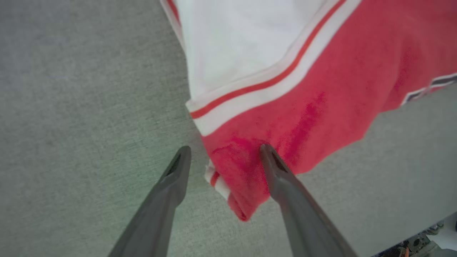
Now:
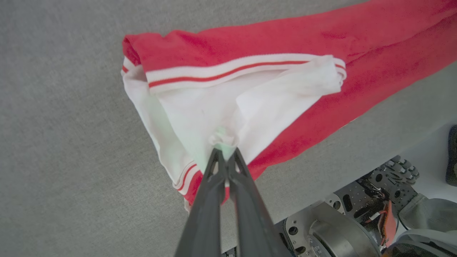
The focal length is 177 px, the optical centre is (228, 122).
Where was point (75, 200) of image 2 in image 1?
[71, 244]
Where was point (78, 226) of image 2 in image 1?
out of view
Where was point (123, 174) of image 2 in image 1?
hidden
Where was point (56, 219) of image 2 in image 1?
out of view
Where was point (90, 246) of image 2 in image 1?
out of view
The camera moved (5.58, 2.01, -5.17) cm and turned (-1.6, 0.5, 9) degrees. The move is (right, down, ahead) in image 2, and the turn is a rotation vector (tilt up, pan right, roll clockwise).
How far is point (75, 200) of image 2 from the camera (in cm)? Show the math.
In image 1: (71, 244)
Lens distortion: too large to triangulate
Estimated depth ≈ 16.9 cm
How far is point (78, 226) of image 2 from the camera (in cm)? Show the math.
In image 1: out of view, so can't triangulate
Estimated depth ≈ 17.5 cm
